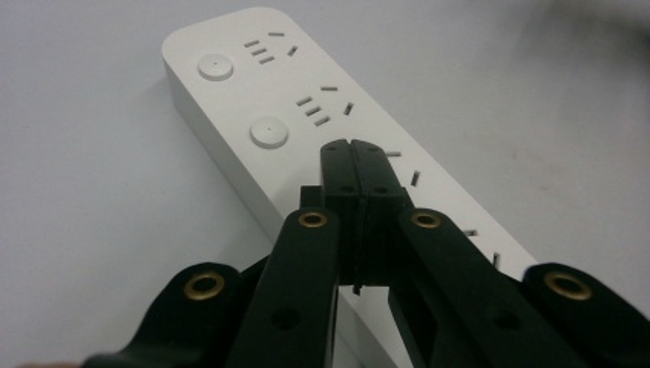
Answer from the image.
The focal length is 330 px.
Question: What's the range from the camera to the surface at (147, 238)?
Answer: 14 centimeters

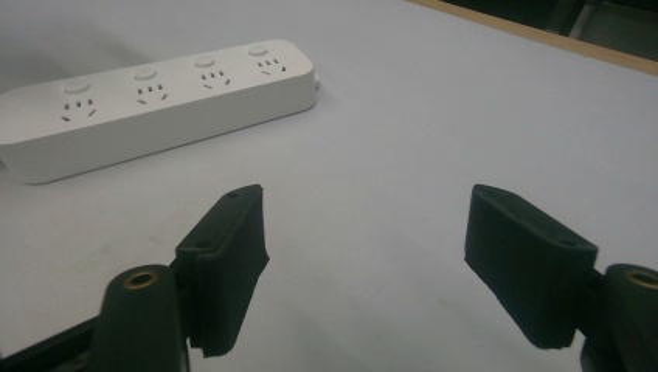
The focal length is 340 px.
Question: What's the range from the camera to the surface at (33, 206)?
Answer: 19 centimeters

